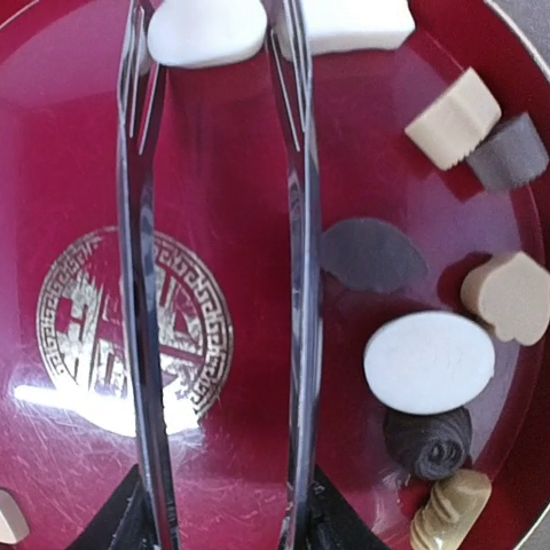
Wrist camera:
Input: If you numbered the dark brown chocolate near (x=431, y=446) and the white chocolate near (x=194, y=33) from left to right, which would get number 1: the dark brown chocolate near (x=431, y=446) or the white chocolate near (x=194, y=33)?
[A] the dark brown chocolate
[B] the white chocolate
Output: B
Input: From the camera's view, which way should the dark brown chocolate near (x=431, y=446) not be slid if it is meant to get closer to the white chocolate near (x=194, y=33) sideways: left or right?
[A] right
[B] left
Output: A
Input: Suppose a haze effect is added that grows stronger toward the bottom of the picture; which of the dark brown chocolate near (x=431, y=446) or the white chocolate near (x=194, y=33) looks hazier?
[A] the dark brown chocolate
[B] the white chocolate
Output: A
